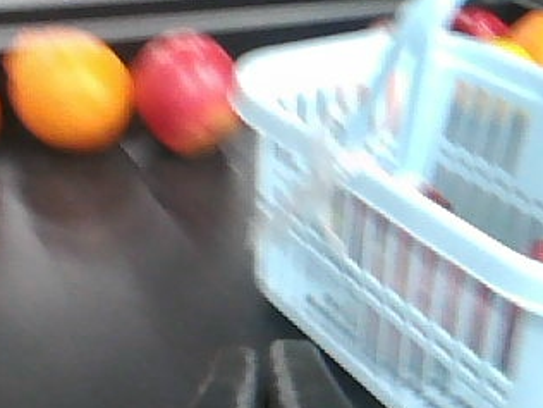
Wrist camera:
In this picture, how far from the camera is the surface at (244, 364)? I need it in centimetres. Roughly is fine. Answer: 11 cm
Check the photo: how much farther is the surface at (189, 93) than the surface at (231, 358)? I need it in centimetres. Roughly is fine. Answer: 58 cm
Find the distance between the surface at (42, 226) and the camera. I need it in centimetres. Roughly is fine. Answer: 62 cm
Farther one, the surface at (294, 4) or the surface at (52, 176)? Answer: the surface at (294, 4)
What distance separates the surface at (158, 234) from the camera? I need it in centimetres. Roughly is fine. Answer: 63 cm
